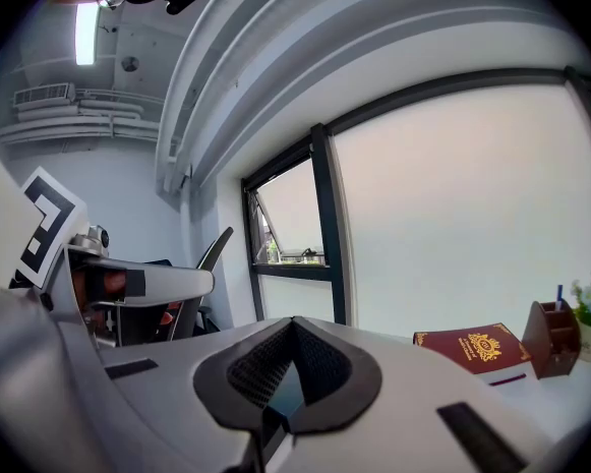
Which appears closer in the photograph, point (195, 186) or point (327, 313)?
point (327, 313)

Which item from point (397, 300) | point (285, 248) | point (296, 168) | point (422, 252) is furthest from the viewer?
point (285, 248)

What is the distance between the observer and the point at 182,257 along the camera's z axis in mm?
1768

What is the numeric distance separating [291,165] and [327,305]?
39.07 inches

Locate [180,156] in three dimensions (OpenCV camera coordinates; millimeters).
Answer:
(-1024, -731, 1100)

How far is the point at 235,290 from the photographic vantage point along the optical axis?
4.221 feet

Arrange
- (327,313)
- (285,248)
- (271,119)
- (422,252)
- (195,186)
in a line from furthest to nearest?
(195,186) > (285,248) > (327,313) > (271,119) > (422,252)

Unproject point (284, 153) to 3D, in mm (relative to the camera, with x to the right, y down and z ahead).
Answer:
(-83, -632, 1084)

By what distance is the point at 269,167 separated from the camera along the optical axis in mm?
1209

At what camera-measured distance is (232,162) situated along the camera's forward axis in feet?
3.614

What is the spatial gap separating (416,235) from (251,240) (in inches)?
50.02

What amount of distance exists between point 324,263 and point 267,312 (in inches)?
36.85

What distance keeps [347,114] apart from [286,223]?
96.0 cm

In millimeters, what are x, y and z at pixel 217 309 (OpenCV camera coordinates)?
(-870, 810, 1489)

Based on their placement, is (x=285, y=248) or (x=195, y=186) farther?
(x=195, y=186)

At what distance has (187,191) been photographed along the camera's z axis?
5.134 feet

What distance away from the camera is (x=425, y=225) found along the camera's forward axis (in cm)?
56.7

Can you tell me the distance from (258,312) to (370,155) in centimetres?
156.7

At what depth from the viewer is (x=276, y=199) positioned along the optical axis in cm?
139.9

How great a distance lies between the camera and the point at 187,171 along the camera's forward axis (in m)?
1.534

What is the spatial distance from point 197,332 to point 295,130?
167.4 cm

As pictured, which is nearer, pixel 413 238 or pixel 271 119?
pixel 413 238

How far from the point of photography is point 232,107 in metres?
0.805
